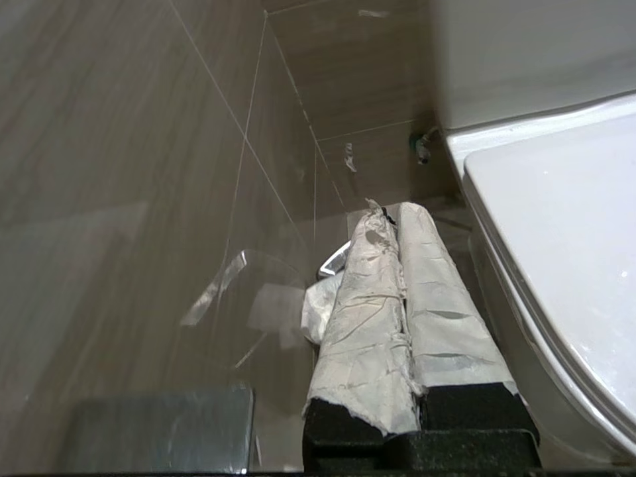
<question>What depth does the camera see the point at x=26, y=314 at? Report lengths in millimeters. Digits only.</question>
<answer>237</answer>
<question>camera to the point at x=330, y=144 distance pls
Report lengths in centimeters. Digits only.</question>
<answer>106.5</answer>
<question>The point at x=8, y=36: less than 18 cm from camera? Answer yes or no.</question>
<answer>no</answer>
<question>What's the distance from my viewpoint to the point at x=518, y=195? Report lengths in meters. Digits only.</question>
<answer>0.555</answer>
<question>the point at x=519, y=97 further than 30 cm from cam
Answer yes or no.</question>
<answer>yes</answer>
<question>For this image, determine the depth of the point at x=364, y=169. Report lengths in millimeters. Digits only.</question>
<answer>1130</answer>
